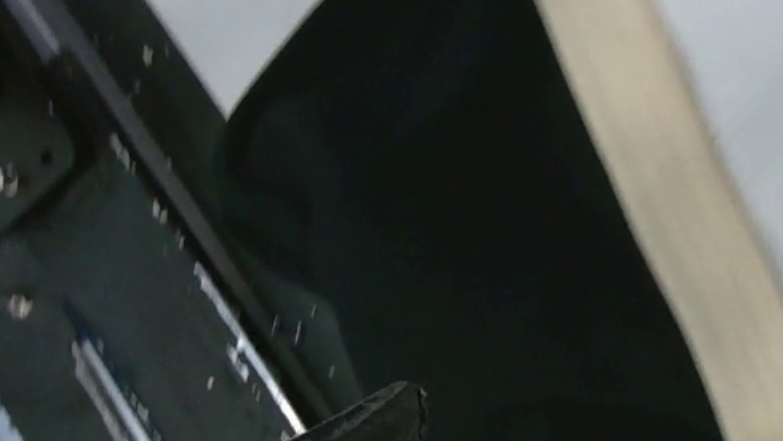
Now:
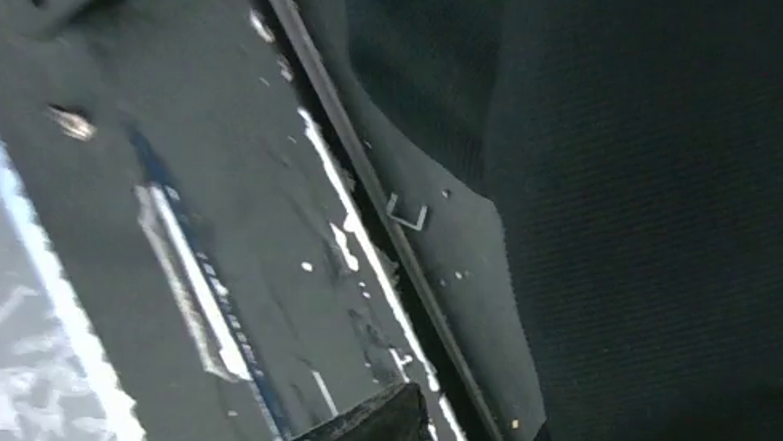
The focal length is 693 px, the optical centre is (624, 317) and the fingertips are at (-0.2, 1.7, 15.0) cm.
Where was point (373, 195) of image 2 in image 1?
[258, 320]
